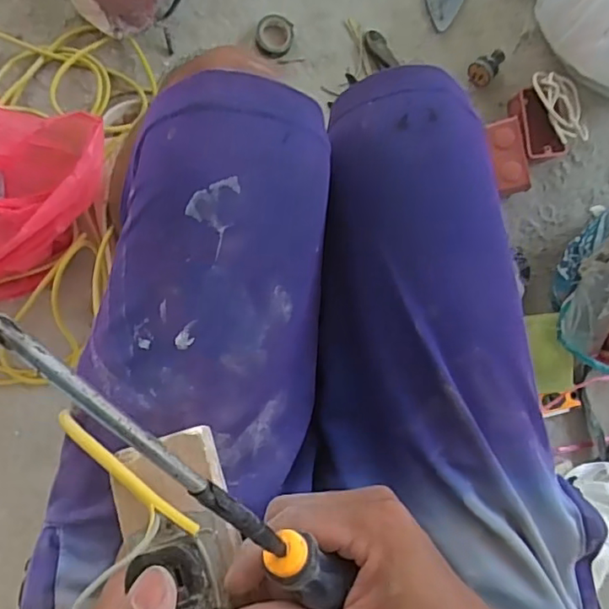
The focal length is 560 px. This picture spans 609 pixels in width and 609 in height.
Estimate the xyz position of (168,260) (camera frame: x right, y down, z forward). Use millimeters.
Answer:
(-68, -22, 283)

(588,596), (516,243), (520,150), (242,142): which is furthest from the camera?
(516,243)

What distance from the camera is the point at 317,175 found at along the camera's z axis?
0.306 m

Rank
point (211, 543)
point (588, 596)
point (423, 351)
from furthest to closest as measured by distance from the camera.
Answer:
point (588, 596) > point (423, 351) > point (211, 543)

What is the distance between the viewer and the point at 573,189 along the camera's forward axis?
0.850 m

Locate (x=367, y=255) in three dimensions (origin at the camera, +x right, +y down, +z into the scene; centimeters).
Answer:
(3.6, -2.8, 32.5)

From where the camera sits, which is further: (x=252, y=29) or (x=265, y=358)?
(x=252, y=29)

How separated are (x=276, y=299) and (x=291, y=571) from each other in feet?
0.431

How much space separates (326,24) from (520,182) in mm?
351

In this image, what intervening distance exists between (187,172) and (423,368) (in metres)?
0.163

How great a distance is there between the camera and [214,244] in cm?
28.0

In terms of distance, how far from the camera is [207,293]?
0.280 metres

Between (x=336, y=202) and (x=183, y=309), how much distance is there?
0.373 ft

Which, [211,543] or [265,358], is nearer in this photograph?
[211,543]

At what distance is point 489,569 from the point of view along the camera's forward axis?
0.317 m

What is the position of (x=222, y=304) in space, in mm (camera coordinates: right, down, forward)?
(-41, 0, 282)

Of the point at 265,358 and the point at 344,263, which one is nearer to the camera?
the point at 265,358

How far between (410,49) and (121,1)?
1.308 ft

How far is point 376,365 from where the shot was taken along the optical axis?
325 mm

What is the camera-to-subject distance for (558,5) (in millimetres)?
777

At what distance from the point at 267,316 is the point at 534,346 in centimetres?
61.2

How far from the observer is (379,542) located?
0.768 feet

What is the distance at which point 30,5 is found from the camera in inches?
29.81
